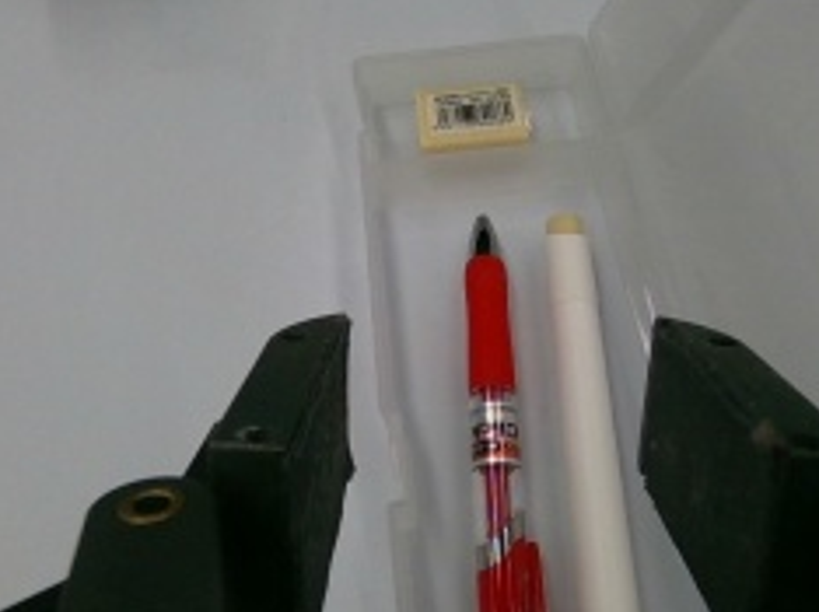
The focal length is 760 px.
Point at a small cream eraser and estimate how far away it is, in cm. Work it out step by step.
Position in the image: (470, 117)
Endpoints: (417, 123), (525, 112)
Size in pixels = sqrt((525 - 417)**2 + (123 - 112)**2) = 109 px
Actual size ~ 3.2 cm
Depth = focal length * actual size / size in pixels = 760 * 3.2 / 109 = 22.3 cm
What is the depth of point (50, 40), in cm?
27.1
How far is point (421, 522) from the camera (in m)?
0.18
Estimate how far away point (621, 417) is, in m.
0.19
